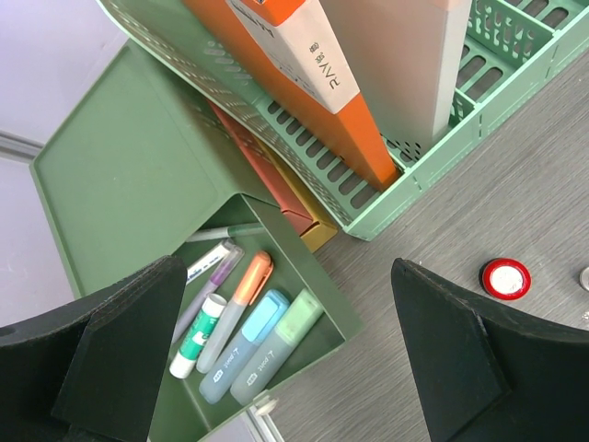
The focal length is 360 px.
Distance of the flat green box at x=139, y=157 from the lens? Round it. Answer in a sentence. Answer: Along the camera's viewing axis, the flat green box at x=139, y=157 is 30 cm out.
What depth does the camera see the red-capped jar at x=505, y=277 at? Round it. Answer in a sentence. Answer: The range from the camera to the red-capped jar at x=505, y=277 is 30 cm.
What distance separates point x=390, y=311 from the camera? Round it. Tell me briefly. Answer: Along the camera's viewing axis, point x=390, y=311 is 41 cm out.
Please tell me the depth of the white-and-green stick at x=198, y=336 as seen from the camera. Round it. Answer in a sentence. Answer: The white-and-green stick at x=198, y=336 is at a depth of 32 cm.
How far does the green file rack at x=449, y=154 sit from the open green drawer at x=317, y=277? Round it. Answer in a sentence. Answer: The open green drawer at x=317, y=277 and the green file rack at x=449, y=154 sit about 20 cm from each other.
